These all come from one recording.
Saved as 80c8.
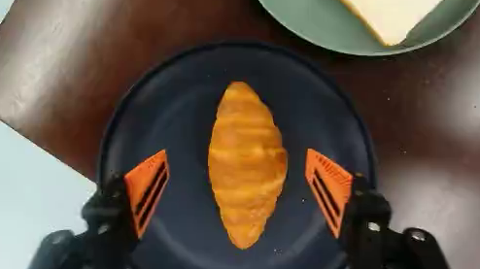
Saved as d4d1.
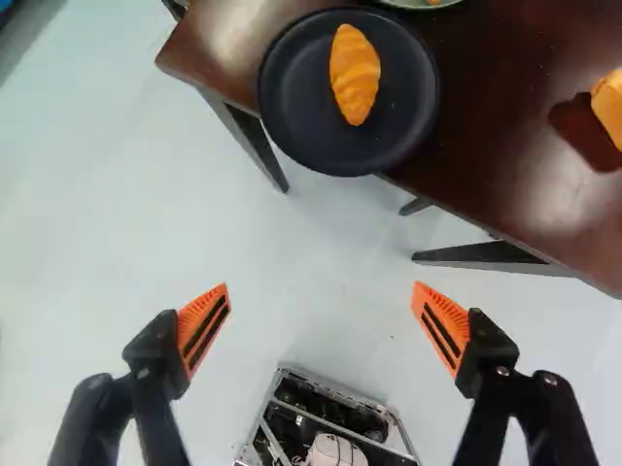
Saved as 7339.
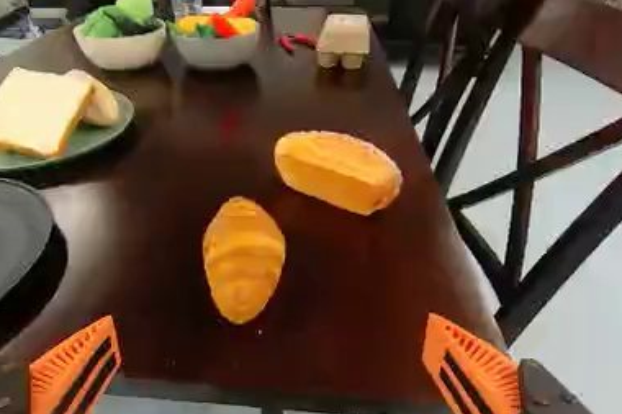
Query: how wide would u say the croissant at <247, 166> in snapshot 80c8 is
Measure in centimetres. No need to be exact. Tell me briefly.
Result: Around 7 centimeters across.
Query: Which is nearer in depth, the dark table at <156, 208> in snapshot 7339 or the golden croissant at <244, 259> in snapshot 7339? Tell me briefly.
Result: Going with the golden croissant.
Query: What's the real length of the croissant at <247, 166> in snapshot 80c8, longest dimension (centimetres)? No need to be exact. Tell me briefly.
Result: around 14 centimeters
